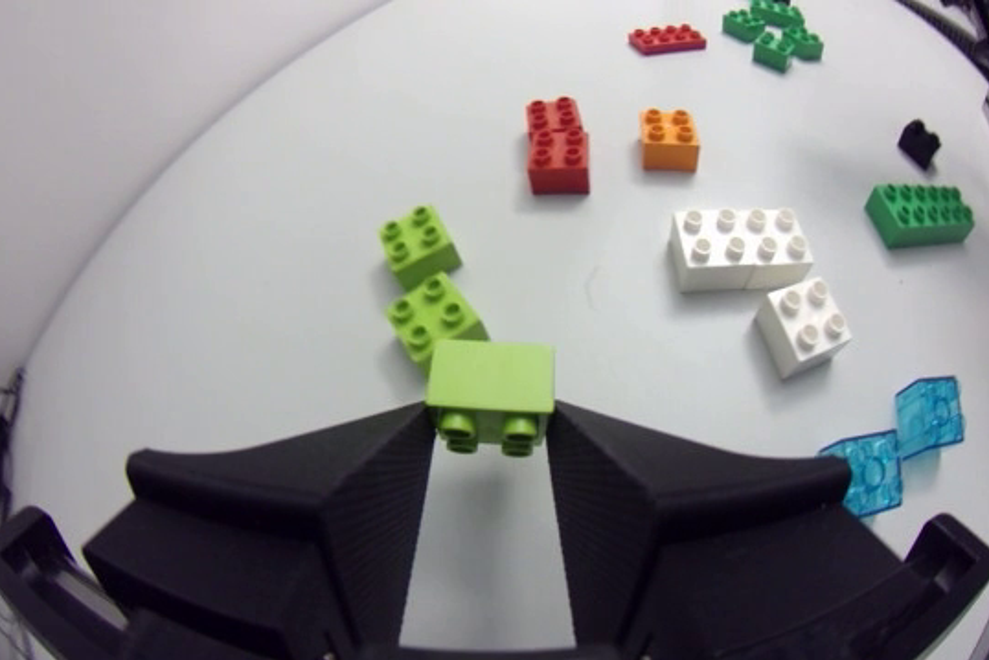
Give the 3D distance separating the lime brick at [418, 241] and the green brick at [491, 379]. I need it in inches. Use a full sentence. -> distance from the lime brick at [418, 241] to the green brick at [491, 379] is roughly 4.3 in
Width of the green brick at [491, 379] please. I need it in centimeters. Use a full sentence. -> A gripper closing on the green brick at [491, 379] needs an opening of about 3.1 cm.
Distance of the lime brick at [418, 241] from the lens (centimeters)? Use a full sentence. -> From the lens, the lime brick at [418, 241] is about 19.5 cm away.
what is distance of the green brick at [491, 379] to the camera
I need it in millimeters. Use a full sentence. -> Seen from the camera, the green brick at [491, 379] lies at a depth of 103 mm.
